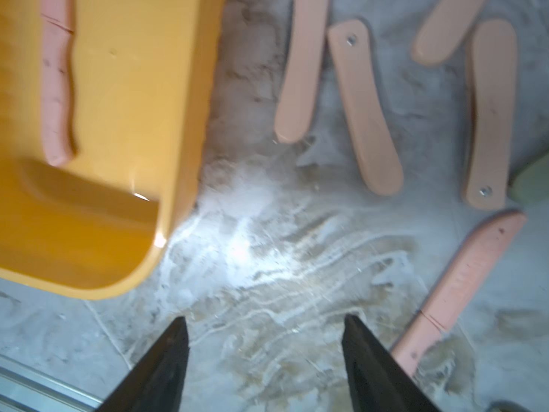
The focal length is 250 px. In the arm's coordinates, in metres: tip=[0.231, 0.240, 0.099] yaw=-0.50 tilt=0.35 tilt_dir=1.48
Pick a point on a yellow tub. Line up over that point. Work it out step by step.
Yellow tub: pixel (69, 230)
Where the gripper would land: (286, 245)
Error right in the picture ≈ -0.138 m
Error up in the picture ≈ 0.013 m
Picture right, in the arm's axes = (cos(yaw), sin(yaw)) = (cos(-0.50), sin(-0.50)) = (0.878, -0.479)
Picture up, in the arm's axes = (-sin(yaw), cos(yaw)) = (0.479, 0.878)
Move = error right * picture right + error up * picture up = -0.138 * (0.878, -0.479) + 0.013 * (0.479, 0.878) = (-0.115, 0.078) m
Target = tip + move = (0.231, 0.240) + (-0.115, 0.078) = (0.116, 0.318) m
Length of the move = sqrt((-0.115)^2 + 0.078^2) = 0.139 m
Lined up before moving (within 0.02 m)? 0.139 >= 0.02, so no
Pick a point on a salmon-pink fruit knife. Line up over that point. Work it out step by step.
Salmon-pink fruit knife: pixel (485, 246)
Where the gripper would land: (286, 245)
Error right in the picture ≈ 0.126 m
Error up in the picture ≈ 0.007 m
Picture right, in the arm's axes = (cos(yaw), sin(yaw)) = (cos(-0.50), sin(-0.50)) = (0.878, -0.479)
Picture up, in the arm's axes = (-sin(yaw), cos(yaw)) = (0.479, 0.878)
Move = error right * picture right + error up * picture up = 0.126 * (0.878, -0.479) + 0.007 * (0.479, 0.878) = (0.114, -0.054) m
Target = tip + move = (0.231, 0.240) + (0.114, -0.054) = (0.345, 0.186) m
Length of the move = sqrt(0.114^2 + (-0.054)^2) = 0.126 m
Lined up before moving (within 0.02 m)? 0.126 >= 0.02, so no
